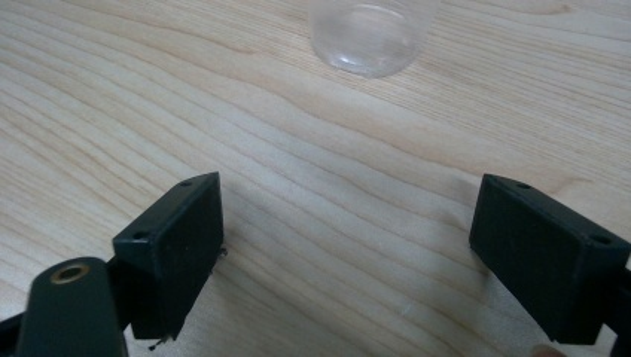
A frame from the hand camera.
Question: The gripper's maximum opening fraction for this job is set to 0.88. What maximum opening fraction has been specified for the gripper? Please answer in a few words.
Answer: An opening fraction of 0.88

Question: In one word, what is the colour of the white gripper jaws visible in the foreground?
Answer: Black

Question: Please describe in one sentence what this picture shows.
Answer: The picture shows a clear plastic cup near the top edge of a light wood-grain surface, with two dark gripper jaws held apart in the foreground.

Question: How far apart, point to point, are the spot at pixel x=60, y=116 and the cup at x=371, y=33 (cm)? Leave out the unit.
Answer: 13.4

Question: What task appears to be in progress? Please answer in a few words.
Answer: Possibly approaching a cup to grasp it

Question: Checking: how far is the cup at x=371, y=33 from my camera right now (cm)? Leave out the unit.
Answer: 14.5

